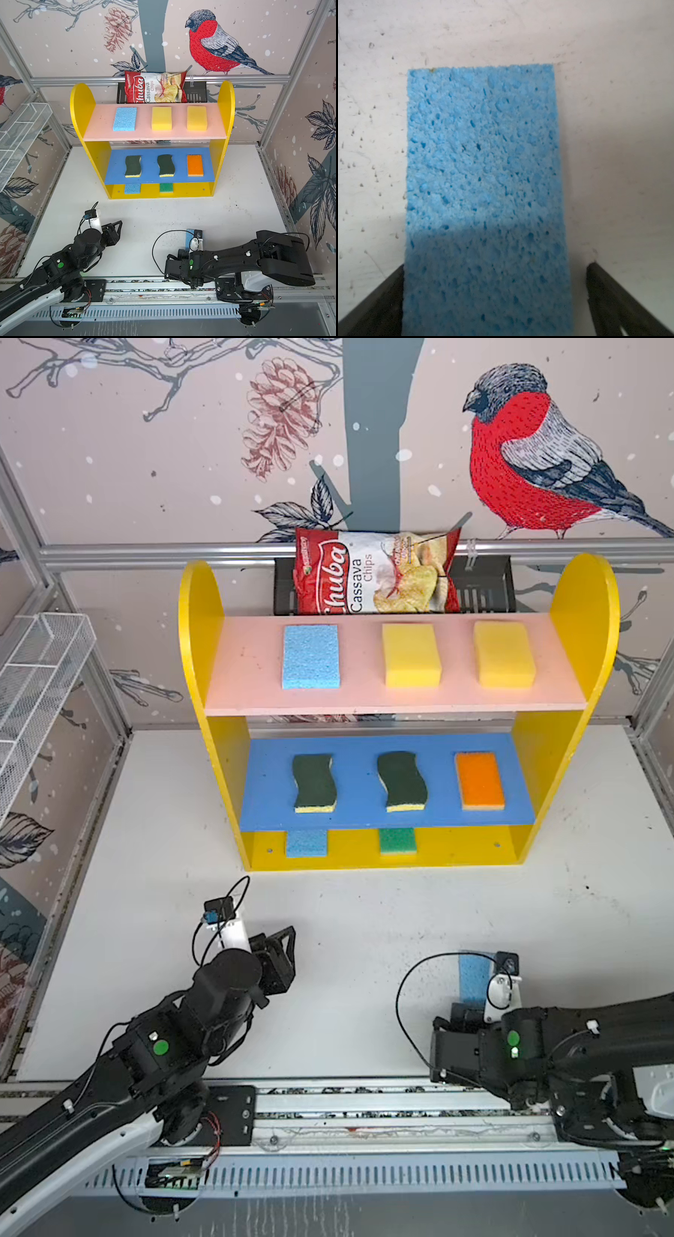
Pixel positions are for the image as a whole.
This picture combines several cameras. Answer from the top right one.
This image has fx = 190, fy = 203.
**Along the gripper's pointing direction, how far is the fingertip plane from the loose light blue sponge at pixel 484,174, in cm?**
1.5 centimeters

**What's the planar correction from the current tool axis to the loose light blue sponge at pixel 484,174, in cm?**
Left 0.6 centimeters, up 4.4 centimeters

